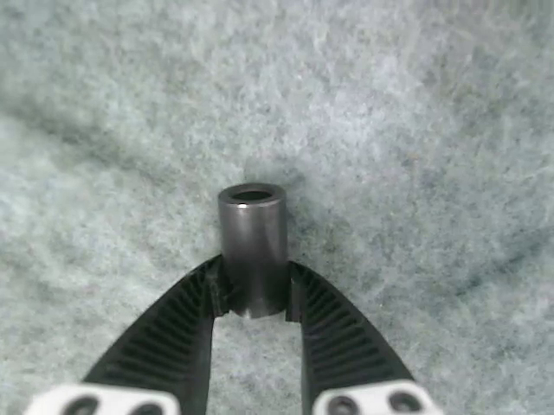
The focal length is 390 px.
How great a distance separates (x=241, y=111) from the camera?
11.0 cm

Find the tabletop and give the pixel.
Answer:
(416,130)

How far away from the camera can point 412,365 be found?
0.134 m

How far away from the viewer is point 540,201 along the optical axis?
124mm

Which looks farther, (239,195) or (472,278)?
(472,278)

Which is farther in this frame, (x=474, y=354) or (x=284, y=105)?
(x=474, y=354)

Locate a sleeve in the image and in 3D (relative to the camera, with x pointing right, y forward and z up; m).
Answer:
(254, 233), at (-0.008, 0.102, -0.007)

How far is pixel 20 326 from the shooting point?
11.9 centimetres

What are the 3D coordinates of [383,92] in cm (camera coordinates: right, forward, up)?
(2.8, 11.2, 3.3)

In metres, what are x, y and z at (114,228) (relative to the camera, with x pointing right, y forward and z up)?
(-0.050, 0.114, -0.006)

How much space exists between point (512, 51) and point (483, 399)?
11.7 centimetres

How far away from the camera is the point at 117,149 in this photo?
0.109 m

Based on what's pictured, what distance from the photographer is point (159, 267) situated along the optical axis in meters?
0.119

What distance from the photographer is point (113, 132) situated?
108 millimetres

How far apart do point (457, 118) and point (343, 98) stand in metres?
0.035

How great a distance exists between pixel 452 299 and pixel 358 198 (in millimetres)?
48

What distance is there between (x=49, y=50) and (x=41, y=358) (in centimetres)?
9.2

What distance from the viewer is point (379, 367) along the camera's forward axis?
8.3cm
